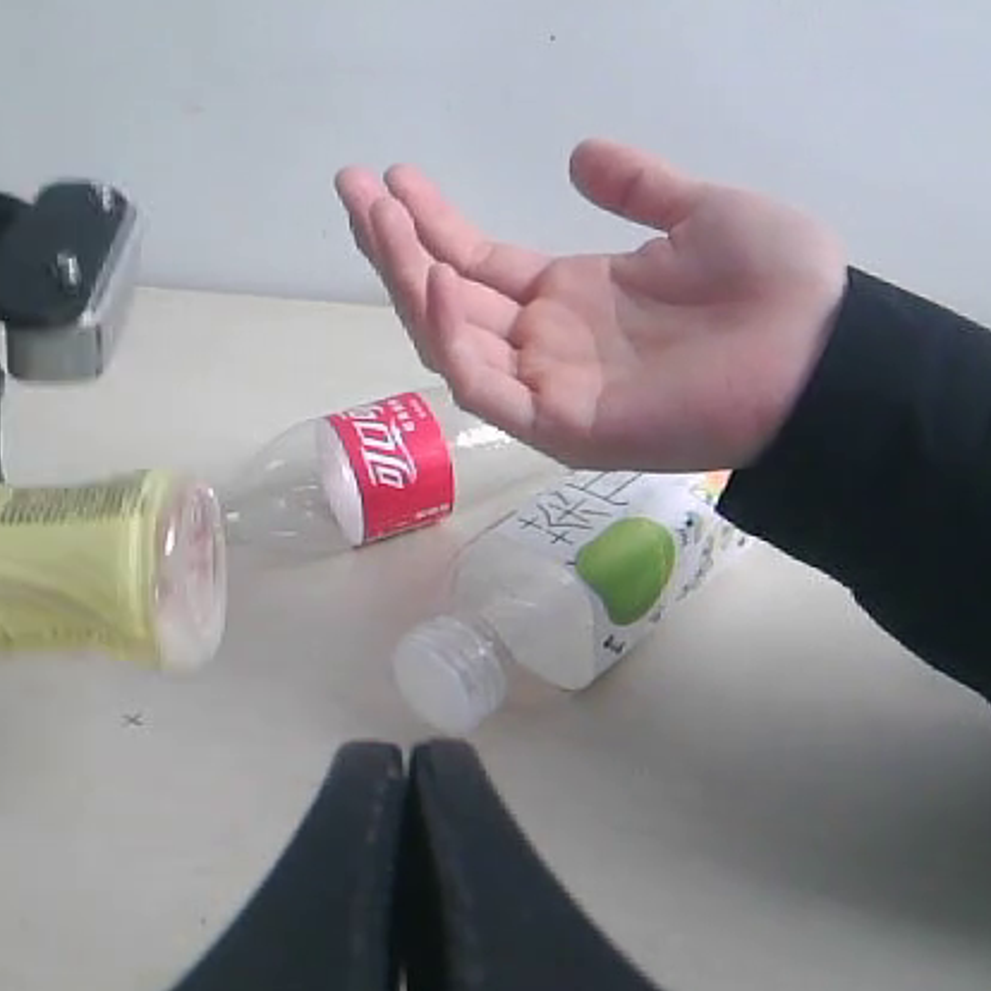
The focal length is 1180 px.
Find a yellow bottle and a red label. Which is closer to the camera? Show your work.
Yellow bottle: at (106, 568), depth ≈ 33.1 cm
Red label: at (393, 439), depth ≈ 54.4 cm
Depths: 33.1 < 54.4
Closer: yellow bottle
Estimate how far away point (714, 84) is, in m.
0.66
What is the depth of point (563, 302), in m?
0.35
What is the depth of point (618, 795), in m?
0.43
